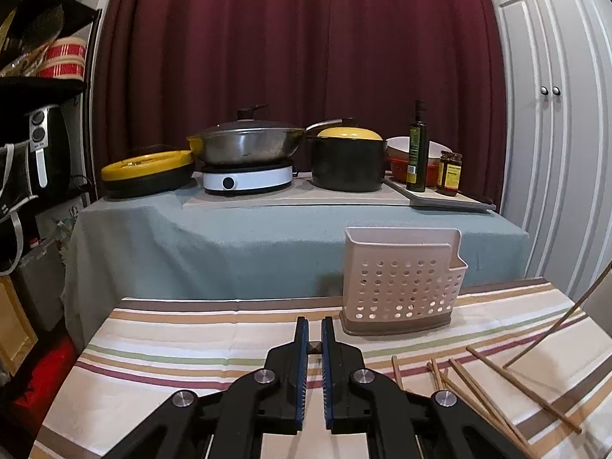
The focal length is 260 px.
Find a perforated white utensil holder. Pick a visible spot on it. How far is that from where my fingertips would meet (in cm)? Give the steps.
Where the fingertips would meet: at (314, 329), depth ≈ 13.1 cm
Perforated white utensil holder: at (402, 283), depth ≈ 34.3 cm
Forward = object depth - fingertip depth = 34.3 - 13.1 = 21.2 cm
Right of the fingertips ≈ 11.9 cm
Down from the fingertips ≈ -0.4 cm
Straight-line distance = √(forward² + right² + down²) = √(21.2² + 11.9² + (-0.4)²) = 24.3 cm
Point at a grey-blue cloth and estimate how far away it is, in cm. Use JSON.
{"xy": [251, 241], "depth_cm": 53.5}
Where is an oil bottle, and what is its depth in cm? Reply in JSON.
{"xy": [417, 147], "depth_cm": 63.0}
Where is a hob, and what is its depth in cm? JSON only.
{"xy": [247, 177], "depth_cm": 58.6}
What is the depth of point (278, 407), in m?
0.068
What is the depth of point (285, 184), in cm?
68.7
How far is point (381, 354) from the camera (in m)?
0.339
